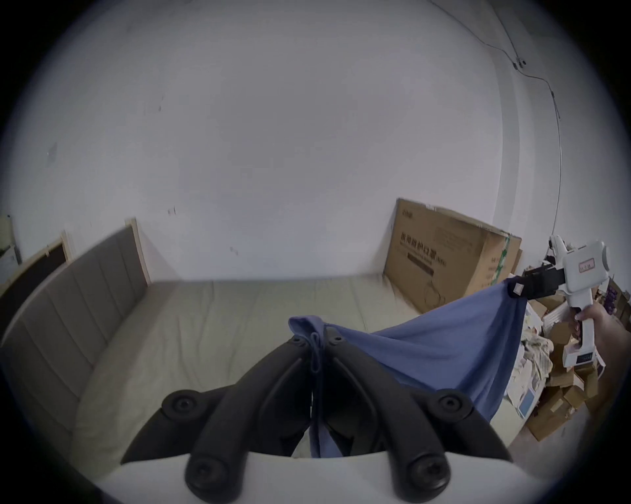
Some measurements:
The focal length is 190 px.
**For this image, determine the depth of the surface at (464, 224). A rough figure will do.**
I'd say 24 inches.

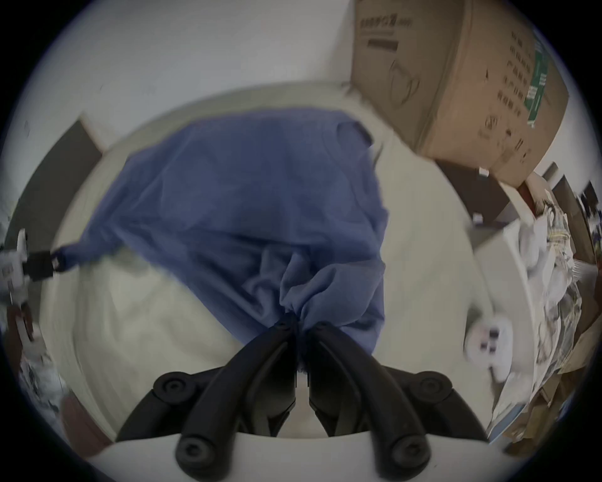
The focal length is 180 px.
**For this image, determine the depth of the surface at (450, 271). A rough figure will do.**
I'd say 6 inches.

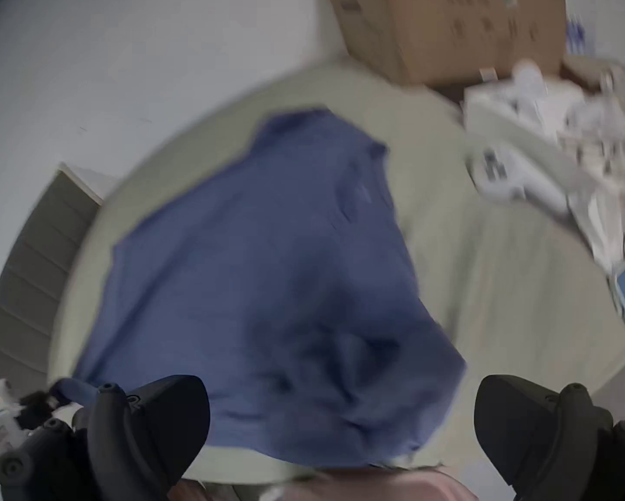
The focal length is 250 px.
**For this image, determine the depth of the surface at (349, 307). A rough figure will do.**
I'd say 8 inches.

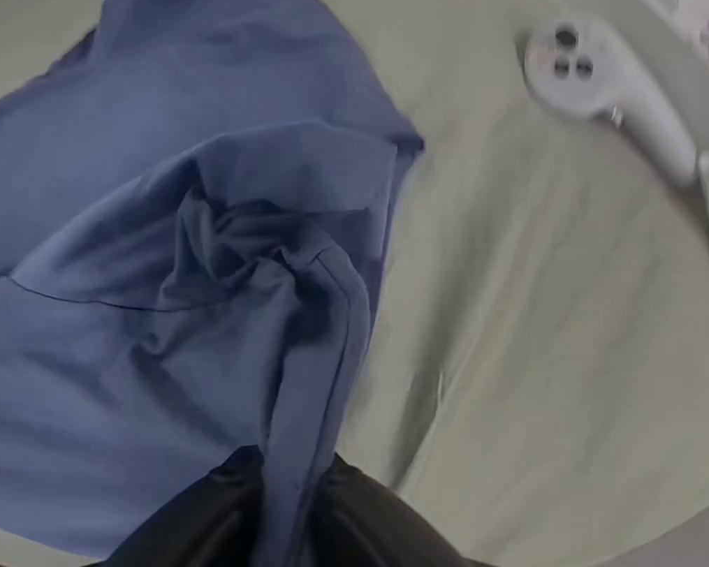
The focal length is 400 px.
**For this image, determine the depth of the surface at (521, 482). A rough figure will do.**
I'd say 6 inches.

